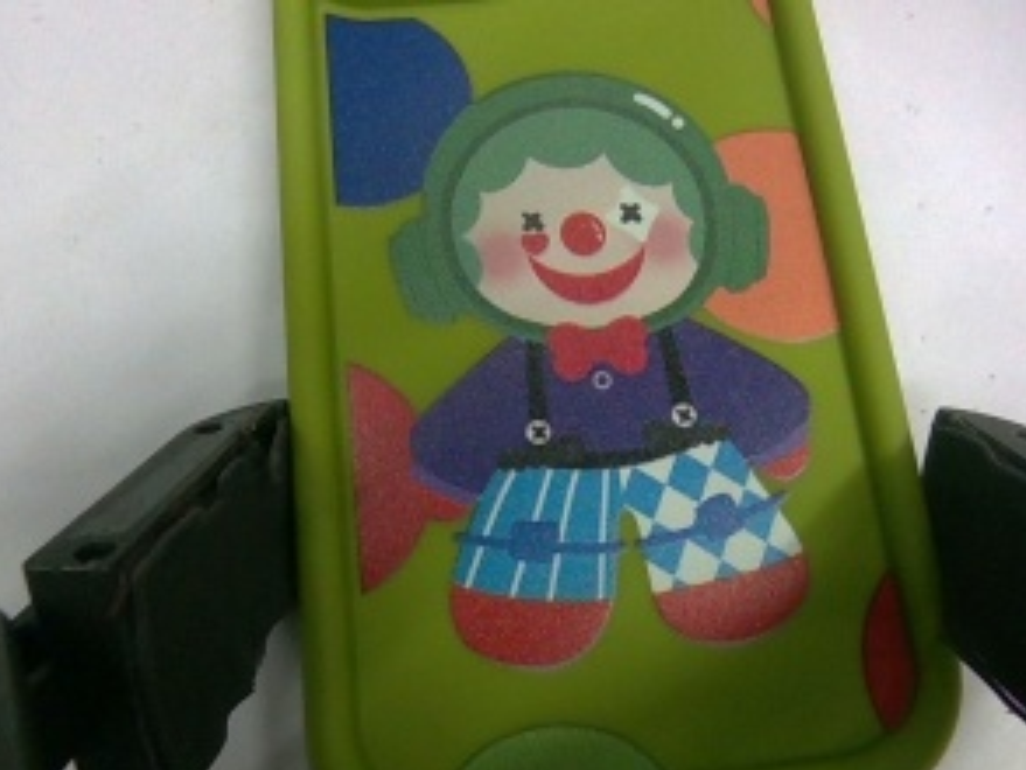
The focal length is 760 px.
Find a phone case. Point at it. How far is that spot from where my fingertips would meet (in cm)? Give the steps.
Where the fingertips would meet: at (600, 471), depth ≈ 11.4 cm
Phone case: at (625, 652), depth ≈ 8.8 cm
Forward = object depth - fingertip depth = 8.8 - 11.4 = -2.6 cm
Right of the fingertips ≈ 0.1 cm
Down from the fingertips ≈ 1.9 cm
Straight-line distance = sqrt(forward^2 + right^2 + down^2) = sqrt((-2.6)^2 + 0.1^2 + 1.9^2) = 3.2 cm
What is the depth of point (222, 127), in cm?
11.2
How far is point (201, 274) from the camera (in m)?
0.11
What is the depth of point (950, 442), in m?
0.08
